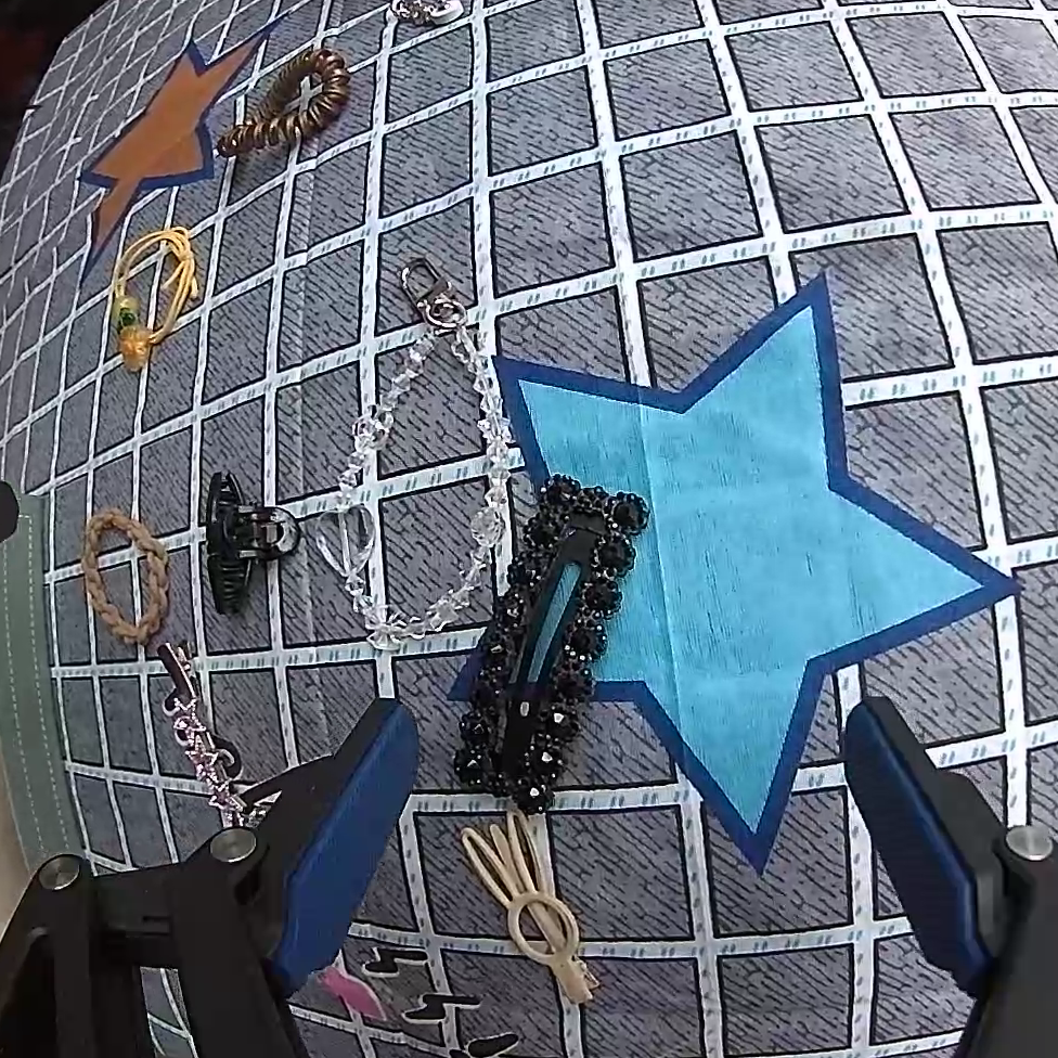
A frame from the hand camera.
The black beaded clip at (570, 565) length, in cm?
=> About 7.9 centimeters
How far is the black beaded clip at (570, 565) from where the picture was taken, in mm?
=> About 157 millimeters
